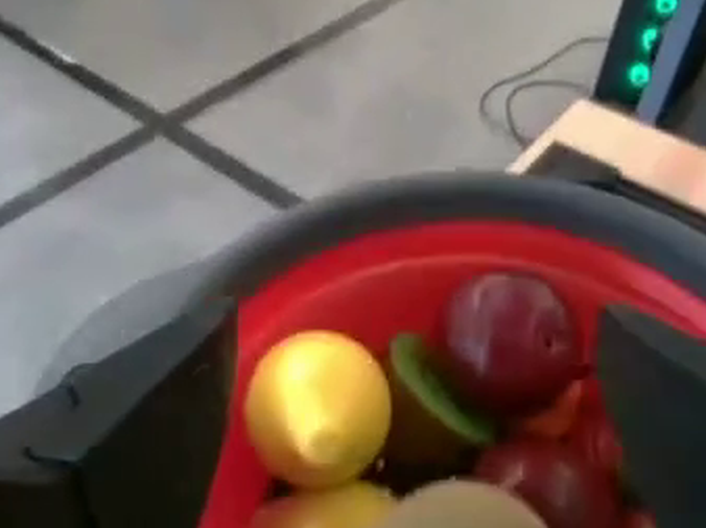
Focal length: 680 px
(1) you're the gripper. is the yellow lemon at (320, 399) less than 30 mm from your fingertips? Format: JSON
Solution: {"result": false}
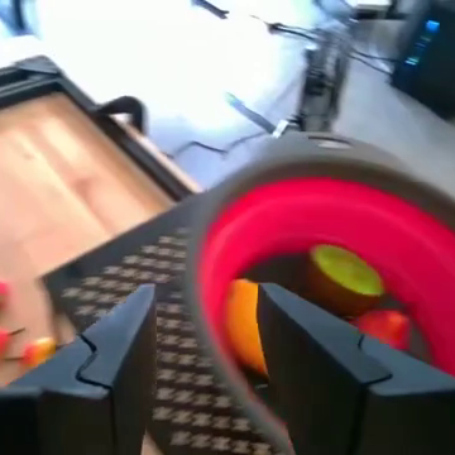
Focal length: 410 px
(2) you're the gripper. is the orange fruit at (240, 305) less than 180 mm from your fingertips? Format: JSON
Solution: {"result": true}
